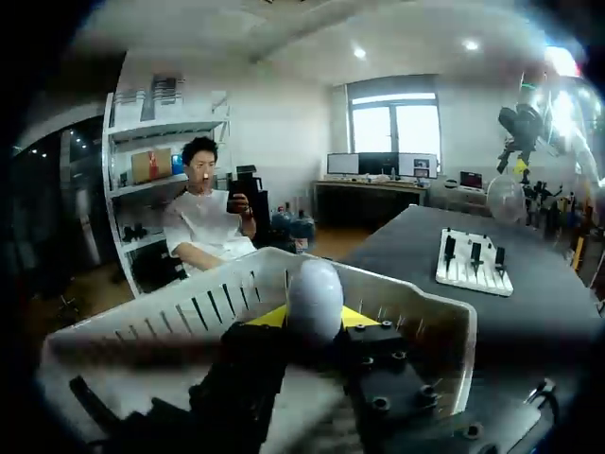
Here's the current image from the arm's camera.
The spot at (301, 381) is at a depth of 5.6in.
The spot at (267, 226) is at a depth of 85.9in.
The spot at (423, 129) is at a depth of 95.3in.
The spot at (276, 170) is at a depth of 99.8in.
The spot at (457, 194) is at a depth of 82.4in.
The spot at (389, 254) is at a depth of 15.1in.
